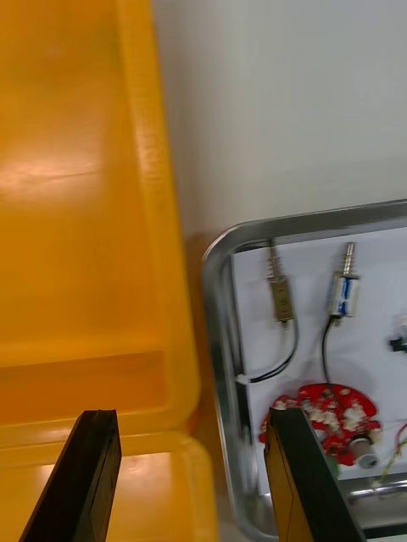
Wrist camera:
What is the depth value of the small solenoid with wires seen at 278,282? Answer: Roughly 0.242 metres.
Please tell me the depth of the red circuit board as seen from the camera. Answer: Roughly 0.252 metres.
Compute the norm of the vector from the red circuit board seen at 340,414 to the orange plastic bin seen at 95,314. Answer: Roughly 0.201 metres.
